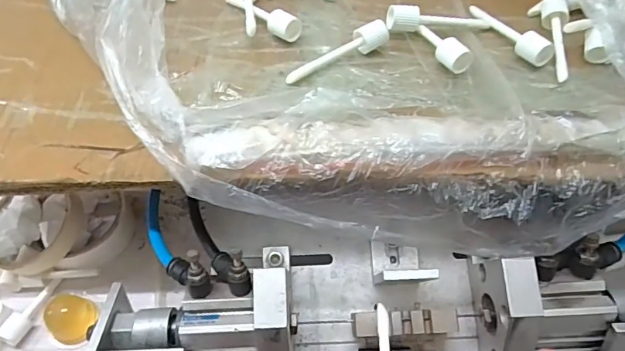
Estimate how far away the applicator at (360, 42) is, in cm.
33.3
